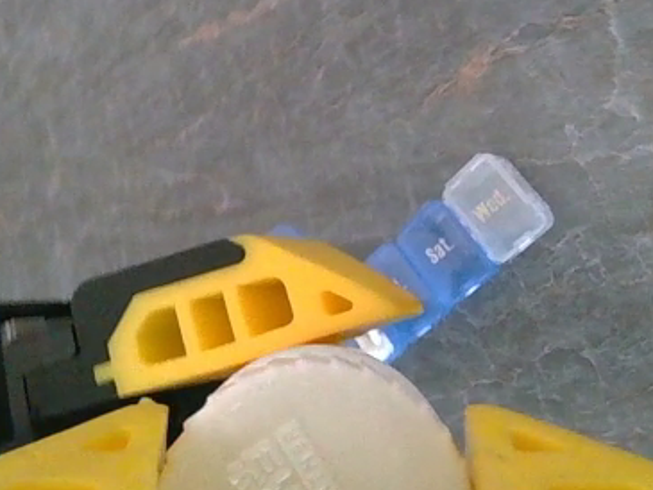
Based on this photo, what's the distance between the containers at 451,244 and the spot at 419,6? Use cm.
11.5 cm
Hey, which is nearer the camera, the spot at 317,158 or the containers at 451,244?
the containers at 451,244
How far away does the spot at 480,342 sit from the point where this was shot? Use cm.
30.9 cm
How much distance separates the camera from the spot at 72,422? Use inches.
6.1 in
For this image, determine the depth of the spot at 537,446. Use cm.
8.2 cm
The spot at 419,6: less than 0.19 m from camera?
no
